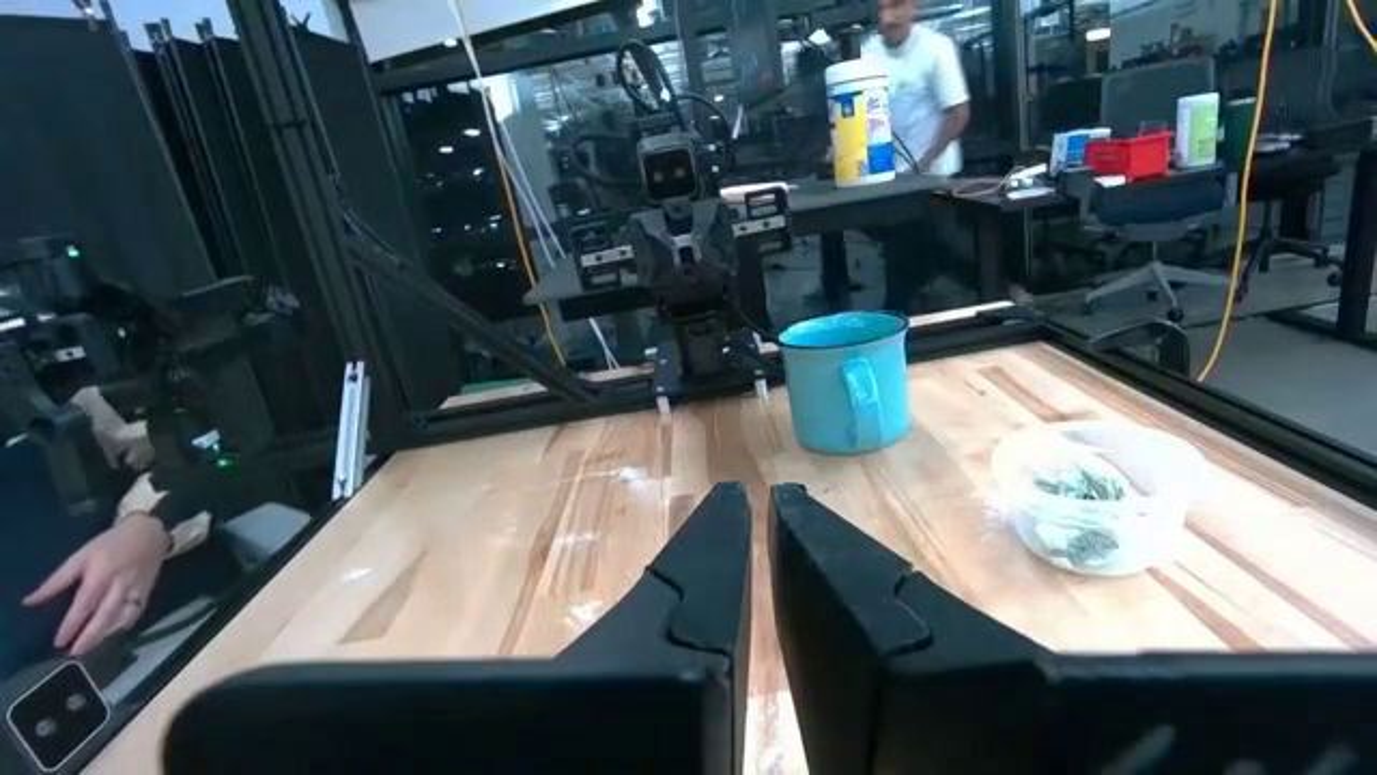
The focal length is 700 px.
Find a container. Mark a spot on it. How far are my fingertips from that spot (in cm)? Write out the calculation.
Where the fingertips would meet: at (768, 509), depth ≈ 10.9 cm
Container: at (844, 347), depth ≈ 53.8 cm
Ahead = object depth - fingertip depth = 53.8 - 10.9 = 42.9 cm
Right of the fingertips ≈ 10.0 cm
Down from the fingertips ≈ -5.2 cm
Straight-line distance = √(ahead² + right² + down²) = √(42.9² + 10.0² + (-5.2)²) = 44.4 cm
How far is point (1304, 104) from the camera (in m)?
2.711
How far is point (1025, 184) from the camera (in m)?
2.405
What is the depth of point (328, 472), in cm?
71.4
